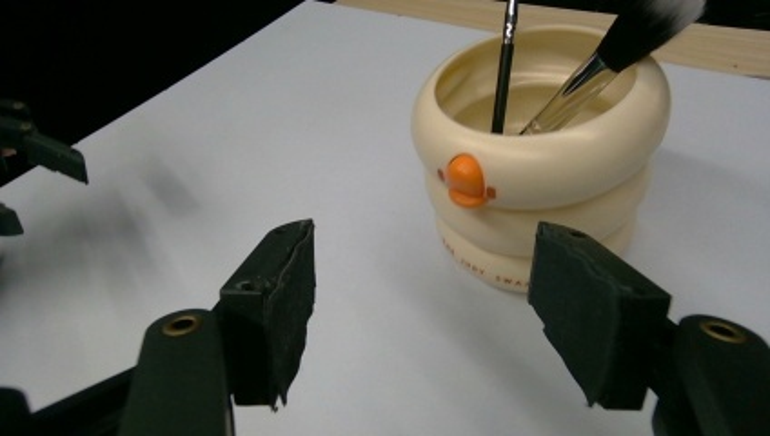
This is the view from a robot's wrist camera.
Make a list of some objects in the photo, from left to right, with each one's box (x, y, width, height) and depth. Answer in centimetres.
cream duck cup: [412, 25, 258, 267], 14.9 cm
black makeup brush: [492, 0, 26, 134], 19.6 cm
black makeup brush: [521, 0, 184, 134], 13.5 cm

